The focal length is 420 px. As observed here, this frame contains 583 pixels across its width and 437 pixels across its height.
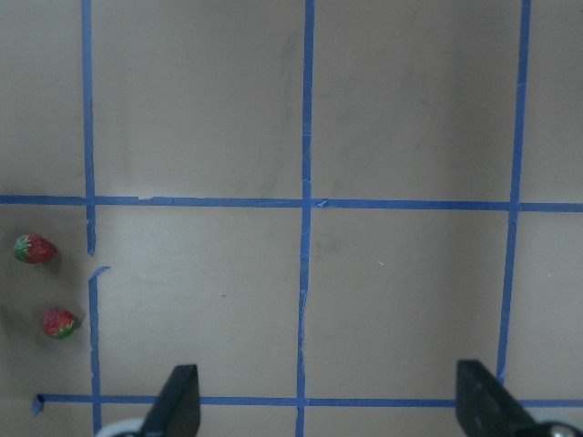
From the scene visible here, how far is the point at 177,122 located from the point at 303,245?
7.78 inches

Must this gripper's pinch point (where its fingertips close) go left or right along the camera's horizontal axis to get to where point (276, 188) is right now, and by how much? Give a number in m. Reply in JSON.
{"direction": "left", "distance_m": 0.031}

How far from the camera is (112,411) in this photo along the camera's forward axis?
0.504 metres

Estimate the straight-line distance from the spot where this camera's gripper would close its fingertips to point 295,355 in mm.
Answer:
354

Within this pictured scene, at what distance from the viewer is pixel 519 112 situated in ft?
1.544

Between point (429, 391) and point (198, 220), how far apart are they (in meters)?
0.340

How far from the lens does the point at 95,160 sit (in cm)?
47.4

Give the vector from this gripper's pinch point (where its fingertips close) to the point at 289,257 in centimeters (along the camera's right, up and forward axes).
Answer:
(-1.6, 1.5, 32.7)

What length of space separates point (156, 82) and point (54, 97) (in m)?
0.115

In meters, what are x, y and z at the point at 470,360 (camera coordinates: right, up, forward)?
(0.211, -0.166, 0.501)

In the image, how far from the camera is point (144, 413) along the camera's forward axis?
0.505 m

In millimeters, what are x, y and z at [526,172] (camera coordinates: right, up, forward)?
(264, 54, 478)

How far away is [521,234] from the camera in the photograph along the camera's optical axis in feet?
1.594

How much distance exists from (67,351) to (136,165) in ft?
0.773

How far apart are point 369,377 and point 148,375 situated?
0.262 metres

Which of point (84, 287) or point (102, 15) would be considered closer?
point (102, 15)

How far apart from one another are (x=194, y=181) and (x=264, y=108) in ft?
0.371

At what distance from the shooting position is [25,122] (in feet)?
1.538

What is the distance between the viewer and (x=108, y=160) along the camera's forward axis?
18.66 inches

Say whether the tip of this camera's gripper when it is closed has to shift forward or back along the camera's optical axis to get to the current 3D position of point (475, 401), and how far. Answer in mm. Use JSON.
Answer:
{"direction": "back", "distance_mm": 30}

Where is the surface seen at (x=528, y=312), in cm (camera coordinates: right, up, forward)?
(27.7, -10.9, 49.6)

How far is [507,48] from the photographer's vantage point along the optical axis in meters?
0.463

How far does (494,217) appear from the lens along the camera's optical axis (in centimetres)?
48.4
